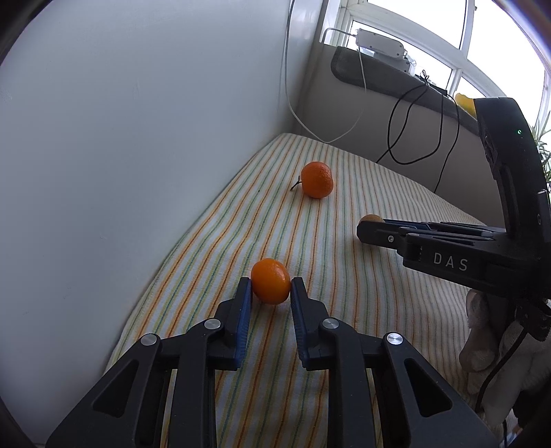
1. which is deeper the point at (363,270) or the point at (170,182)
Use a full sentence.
Ranking the point at (363,270) and the point at (170,182) by depth, the farther comes out as the point at (363,270).
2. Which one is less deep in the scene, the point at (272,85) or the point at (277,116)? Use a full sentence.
Comparing the point at (272,85) and the point at (277,116), the smaller distance from the camera belongs to the point at (272,85).
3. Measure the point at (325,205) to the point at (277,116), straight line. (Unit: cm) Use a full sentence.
The direct distance between the point at (325,205) and the point at (277,116) works out to 17.3 cm.
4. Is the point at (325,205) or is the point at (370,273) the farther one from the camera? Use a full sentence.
Comparing the point at (325,205) with the point at (370,273), the object at greater depth is the point at (325,205).
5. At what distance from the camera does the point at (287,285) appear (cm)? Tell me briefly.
The depth of the point at (287,285) is 11.8 cm.
